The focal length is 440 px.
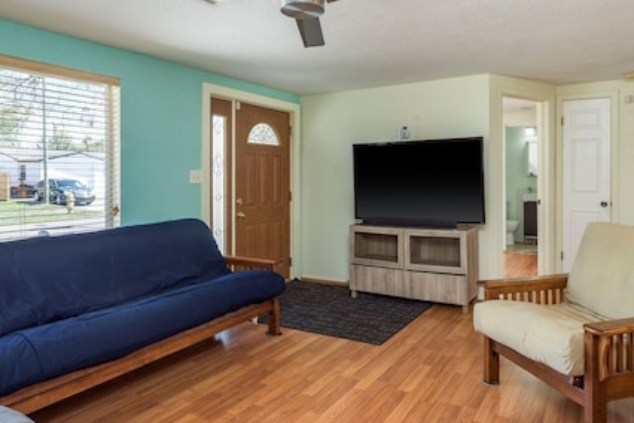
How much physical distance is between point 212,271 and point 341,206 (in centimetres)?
192

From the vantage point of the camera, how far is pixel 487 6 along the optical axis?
2.37 meters

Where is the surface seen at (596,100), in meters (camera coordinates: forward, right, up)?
(4.33, 2.96, 1.18)

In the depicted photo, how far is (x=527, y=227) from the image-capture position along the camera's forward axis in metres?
7.50

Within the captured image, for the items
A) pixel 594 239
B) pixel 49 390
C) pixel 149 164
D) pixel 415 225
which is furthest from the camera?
pixel 415 225

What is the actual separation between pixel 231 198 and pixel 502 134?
283cm

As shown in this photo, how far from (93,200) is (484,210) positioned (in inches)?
130

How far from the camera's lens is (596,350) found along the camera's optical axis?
184 cm

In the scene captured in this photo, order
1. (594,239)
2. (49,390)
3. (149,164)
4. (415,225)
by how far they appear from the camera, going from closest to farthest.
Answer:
(49,390) → (594,239) → (149,164) → (415,225)

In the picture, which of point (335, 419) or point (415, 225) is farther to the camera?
point (415, 225)

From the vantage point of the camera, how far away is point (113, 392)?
270 cm

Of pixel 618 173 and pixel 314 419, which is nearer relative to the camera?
pixel 314 419

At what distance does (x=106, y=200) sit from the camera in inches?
135

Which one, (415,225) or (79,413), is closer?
(79,413)

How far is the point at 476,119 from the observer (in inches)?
162

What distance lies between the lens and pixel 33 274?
269cm

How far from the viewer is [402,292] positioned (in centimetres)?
432

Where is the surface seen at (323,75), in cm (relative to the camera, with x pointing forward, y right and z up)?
(413, 8, 133)

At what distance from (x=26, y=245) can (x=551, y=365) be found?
2948 mm

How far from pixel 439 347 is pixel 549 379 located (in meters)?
1.13

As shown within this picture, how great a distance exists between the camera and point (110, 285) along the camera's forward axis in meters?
2.97

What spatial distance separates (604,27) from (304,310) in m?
3.28

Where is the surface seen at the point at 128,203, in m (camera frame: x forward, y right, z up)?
(3.53, -1.45, 0.08)
